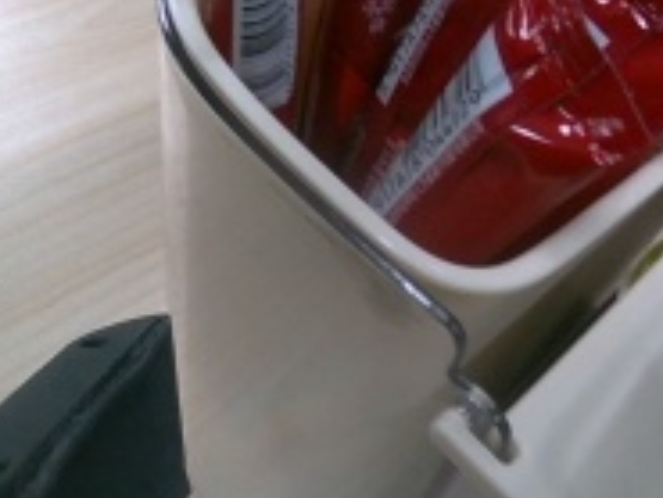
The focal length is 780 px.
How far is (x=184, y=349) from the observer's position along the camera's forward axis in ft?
0.510

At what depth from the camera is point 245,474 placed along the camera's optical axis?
155 mm

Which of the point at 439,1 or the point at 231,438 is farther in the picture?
the point at 231,438

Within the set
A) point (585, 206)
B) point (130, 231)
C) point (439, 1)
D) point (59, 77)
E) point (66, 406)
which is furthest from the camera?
point (59, 77)

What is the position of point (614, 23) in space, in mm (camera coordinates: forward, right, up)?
(106, 39, 31)

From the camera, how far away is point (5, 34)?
304 mm

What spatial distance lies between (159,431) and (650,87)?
0.076 m

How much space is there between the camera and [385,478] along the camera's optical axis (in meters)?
0.111

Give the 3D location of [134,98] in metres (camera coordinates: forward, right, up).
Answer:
(0.294, -0.071, 0.054)

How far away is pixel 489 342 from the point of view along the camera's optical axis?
9.2cm

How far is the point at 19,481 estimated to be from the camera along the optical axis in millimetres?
64

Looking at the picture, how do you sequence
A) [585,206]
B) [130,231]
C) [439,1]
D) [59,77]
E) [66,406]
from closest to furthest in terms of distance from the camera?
1. [66,406]
2. [585,206]
3. [439,1]
4. [130,231]
5. [59,77]

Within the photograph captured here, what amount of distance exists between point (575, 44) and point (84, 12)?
0.271m

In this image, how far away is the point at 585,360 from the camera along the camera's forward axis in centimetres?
9.7

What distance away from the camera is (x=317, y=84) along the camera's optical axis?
0.138 m

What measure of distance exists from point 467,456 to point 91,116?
23.4cm

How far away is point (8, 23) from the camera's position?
0.308 m

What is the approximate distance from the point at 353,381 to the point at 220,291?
0.031 metres

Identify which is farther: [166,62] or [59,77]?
[59,77]

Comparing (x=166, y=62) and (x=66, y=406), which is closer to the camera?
(x=66, y=406)

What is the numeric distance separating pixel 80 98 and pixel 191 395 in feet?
0.537

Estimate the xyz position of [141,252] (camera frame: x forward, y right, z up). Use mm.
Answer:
(249, -59, -2)

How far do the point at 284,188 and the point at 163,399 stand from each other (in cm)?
2.8
